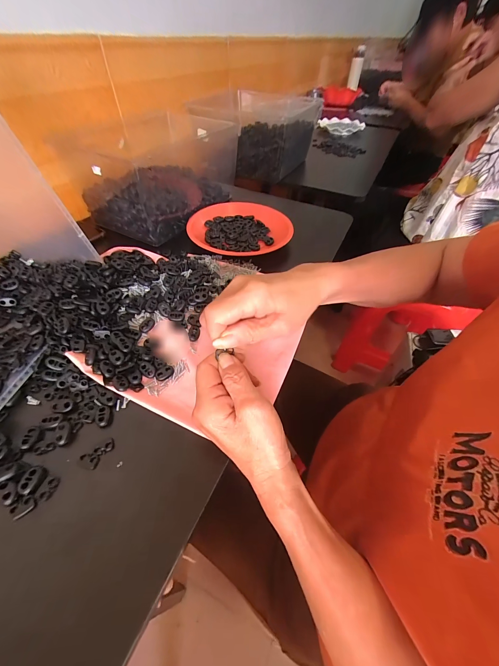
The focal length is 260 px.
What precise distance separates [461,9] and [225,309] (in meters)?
1.760

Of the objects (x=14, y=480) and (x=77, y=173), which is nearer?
(x=14, y=480)

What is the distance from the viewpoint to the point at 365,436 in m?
0.329

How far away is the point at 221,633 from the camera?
71.8 centimetres

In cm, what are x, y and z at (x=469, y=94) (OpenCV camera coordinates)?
(50.2, -54.3, 59.4)

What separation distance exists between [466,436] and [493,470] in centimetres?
3.0

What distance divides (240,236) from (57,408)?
38.7 centimetres

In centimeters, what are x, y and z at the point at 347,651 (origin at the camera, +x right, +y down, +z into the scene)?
(6.5, 21.4, 17.4)

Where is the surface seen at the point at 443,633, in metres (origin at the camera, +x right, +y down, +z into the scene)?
(0.106, 0.164, 0.142)

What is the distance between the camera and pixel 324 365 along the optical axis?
48.83 inches

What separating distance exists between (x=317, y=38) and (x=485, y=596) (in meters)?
1.891

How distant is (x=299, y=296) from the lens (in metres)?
0.236

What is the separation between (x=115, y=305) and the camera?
350 mm

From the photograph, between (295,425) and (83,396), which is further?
(295,425)

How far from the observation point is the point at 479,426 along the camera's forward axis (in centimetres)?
19.7

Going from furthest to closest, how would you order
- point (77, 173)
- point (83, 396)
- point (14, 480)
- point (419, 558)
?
1. point (77, 173)
2. point (83, 396)
3. point (14, 480)
4. point (419, 558)

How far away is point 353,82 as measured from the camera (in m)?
1.568

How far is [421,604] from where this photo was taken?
15.8cm

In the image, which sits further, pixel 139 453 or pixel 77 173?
pixel 77 173

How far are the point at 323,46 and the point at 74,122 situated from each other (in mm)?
1594

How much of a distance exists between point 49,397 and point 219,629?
882 millimetres

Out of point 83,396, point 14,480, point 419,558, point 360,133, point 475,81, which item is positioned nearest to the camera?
point 419,558

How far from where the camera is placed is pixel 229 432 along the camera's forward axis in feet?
0.672
